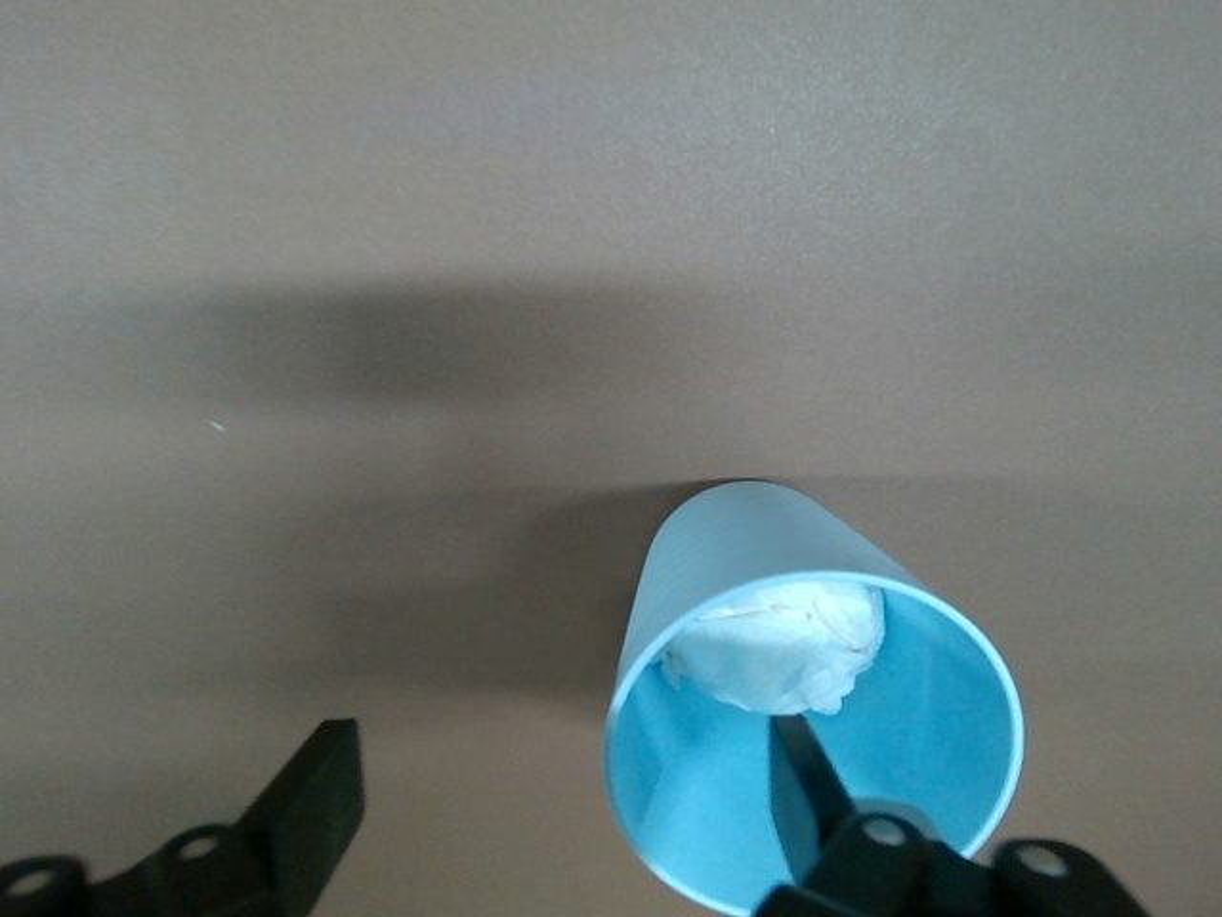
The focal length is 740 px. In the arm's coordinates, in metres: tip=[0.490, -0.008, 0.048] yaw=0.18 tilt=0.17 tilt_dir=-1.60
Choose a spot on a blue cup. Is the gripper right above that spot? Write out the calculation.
Blue cup: at (927, 730)
Going straight down, the gripper lands at: (582, 614)
Error right in the picture ≈ 0.076 m
Error up in the picture ≈ 0.005 m, ignoring height (the point only appears below the landing spot because of the viewpoint)
Picture right, in the arm's axes = (cos(yaw), sin(yaw)) = (cos(0.18), sin(0.18)) = (0.984, 0.179)
Picture up, in the arm's axes = (-sin(yaw), cos(yaw)) = (-0.179, 0.984)
Move = error right × picture right + error up × picture up = 0.076 × (0.984, 0.179) + 0.005 × (-0.179, 0.984) = (0.074, 0.019) m
Goal = tip + move = (0.490, -0.008) + (0.074, 0.019) = (0.564, 0.011) m
Length of the move = √(0.074² + 0.019²) = 0.076 m
Lined up (within 0.02 m)? 0.076 ≥ 0.02, so no
